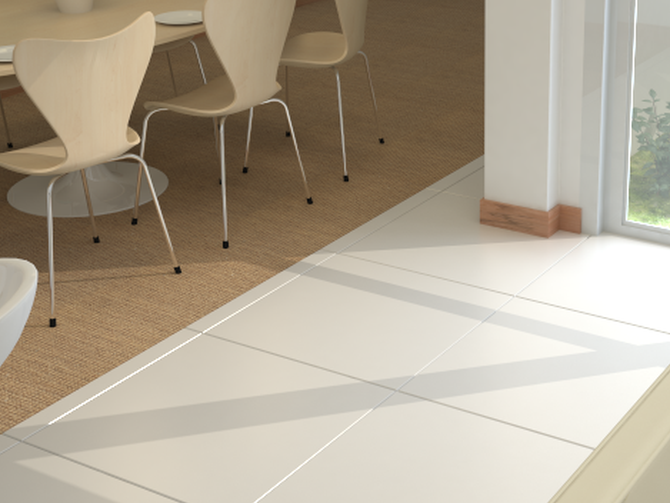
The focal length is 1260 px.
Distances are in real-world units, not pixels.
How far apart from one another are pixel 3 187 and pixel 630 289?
2572 mm

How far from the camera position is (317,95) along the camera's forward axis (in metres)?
6.29

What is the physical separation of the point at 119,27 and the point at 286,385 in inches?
64.2

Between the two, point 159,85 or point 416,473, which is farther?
point 159,85

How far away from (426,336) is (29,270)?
2.08 m

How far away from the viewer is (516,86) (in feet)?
14.3

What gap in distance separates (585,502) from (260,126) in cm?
453

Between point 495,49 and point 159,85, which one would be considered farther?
point 159,85

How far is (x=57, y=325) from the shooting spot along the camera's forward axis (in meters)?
4.04

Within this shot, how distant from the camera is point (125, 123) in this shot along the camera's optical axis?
406 centimetres

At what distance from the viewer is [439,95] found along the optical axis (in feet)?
20.4

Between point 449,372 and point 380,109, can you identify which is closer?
point 449,372

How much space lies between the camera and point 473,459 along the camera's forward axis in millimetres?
3210

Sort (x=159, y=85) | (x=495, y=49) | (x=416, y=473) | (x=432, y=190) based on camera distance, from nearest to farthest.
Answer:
(x=416, y=473) < (x=495, y=49) < (x=432, y=190) < (x=159, y=85)

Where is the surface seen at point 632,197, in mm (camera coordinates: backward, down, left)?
(-4423, -188, -1056)

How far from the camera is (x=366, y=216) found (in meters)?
4.77

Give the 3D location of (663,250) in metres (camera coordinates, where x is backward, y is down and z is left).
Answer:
(-4.34, 0.00, -1.15)

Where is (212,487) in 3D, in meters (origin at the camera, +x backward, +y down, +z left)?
(-3.16, 0.57, 0.29)

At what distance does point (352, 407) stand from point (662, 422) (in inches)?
76.5

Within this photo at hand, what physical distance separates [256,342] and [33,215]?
1.45m

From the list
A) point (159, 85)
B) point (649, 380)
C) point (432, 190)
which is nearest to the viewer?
point (649, 380)

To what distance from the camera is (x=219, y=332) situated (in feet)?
12.9

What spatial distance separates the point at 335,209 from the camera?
191 inches
